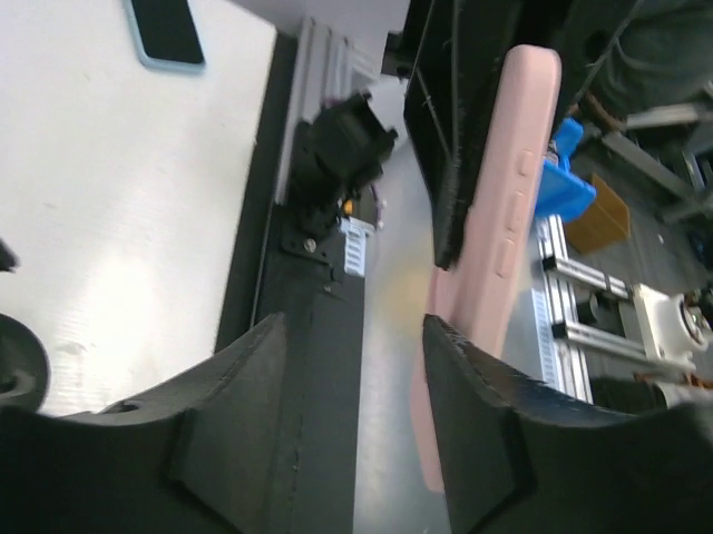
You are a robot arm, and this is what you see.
- What's the front-to-back distance from point (197,289) to point (630,287), relative to the camera? No need to be exact.
- The gap is 46 centimeters.
- What's the front-to-back distance from point (545,134) to point (215,294), relative to the camera? No need to be exact.
- The gap is 32 centimeters.
- What's the front-to-back distance from the phone @ (507,213) to point (71,384), relative to the camera? No need to be exact.
- The gap is 22 centimeters.
- What's the front-to-back distance from point (459,304) to point (47,169), relative to the camera? No need to be exact.
- The gap is 25 centimeters.
- Next, the distance between the phone @ (507,213) and point (197,289). No need to be exact.
- Just about 37 centimeters.
